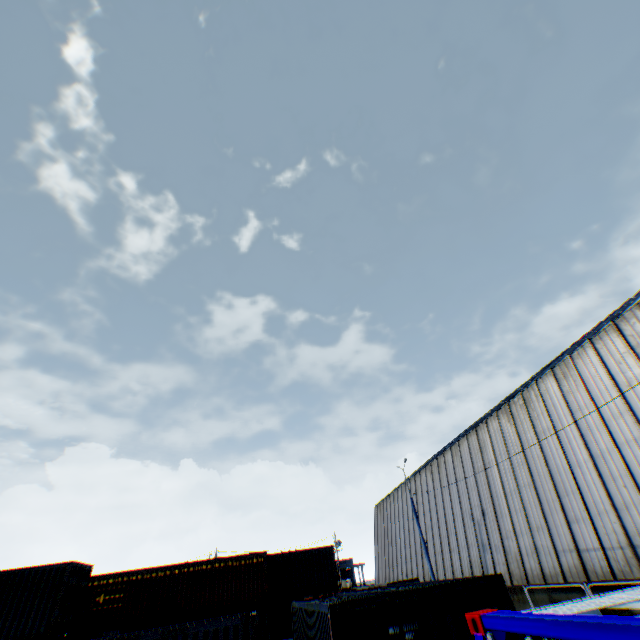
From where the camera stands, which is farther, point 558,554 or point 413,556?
point 413,556

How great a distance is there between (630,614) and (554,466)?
19717 mm

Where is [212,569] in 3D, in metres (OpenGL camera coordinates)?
(-7.65, -17.76, -22.78)

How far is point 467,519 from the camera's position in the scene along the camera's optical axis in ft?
80.0

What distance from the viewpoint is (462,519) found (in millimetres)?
24844

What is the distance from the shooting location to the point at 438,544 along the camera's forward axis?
27.8 meters

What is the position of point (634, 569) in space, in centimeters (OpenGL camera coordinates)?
(1269, -1007, -1291)

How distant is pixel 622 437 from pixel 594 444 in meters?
1.46

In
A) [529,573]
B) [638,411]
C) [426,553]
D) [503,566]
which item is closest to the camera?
[638,411]

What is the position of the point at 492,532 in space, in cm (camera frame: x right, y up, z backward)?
(1155, -1423, -2142)

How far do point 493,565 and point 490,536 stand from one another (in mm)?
1575

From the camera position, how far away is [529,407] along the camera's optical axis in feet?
65.8

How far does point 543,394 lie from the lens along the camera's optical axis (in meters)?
19.1

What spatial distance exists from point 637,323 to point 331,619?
674 inches

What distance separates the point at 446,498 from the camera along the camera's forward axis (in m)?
27.8

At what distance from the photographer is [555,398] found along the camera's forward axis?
59.8 feet

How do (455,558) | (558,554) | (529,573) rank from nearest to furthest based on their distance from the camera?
(558,554) < (529,573) < (455,558)

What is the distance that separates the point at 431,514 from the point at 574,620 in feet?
111

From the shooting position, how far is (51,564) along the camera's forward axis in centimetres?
1596

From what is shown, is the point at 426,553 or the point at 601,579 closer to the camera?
the point at 601,579

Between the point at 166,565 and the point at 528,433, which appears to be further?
the point at 166,565

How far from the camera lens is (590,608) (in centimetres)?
235

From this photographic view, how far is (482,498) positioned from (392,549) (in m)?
20.5
